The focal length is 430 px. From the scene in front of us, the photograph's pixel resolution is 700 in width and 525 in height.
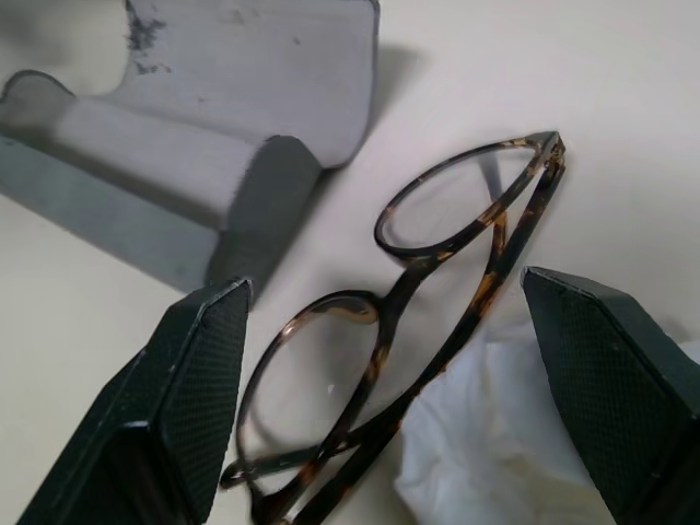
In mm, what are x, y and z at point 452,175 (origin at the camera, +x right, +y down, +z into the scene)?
(36, -29, 148)

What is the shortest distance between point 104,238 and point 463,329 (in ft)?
0.365

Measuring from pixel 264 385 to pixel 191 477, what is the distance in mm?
64

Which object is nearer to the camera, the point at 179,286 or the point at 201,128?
the point at 179,286

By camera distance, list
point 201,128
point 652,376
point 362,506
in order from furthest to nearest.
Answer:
1. point 201,128
2. point 362,506
3. point 652,376

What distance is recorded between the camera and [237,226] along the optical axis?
12.4cm

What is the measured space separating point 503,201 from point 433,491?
0.285 ft

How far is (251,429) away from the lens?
0.122 m

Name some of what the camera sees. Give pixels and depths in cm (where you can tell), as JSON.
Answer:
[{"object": "glasses", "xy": [436, 329]}, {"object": "white cloth", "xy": [515, 458], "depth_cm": 9.1}]

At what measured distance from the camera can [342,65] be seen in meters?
0.168

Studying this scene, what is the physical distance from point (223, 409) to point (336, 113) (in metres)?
0.129

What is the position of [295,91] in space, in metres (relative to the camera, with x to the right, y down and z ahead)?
(-0.021, -0.069, 0.177)

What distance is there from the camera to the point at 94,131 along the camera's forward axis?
0.188 m

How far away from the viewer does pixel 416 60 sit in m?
0.180

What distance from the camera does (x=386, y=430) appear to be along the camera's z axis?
0.363 feet

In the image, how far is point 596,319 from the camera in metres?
0.072

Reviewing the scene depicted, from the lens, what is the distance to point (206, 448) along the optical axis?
0.069 m

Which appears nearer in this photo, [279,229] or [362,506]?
[362,506]
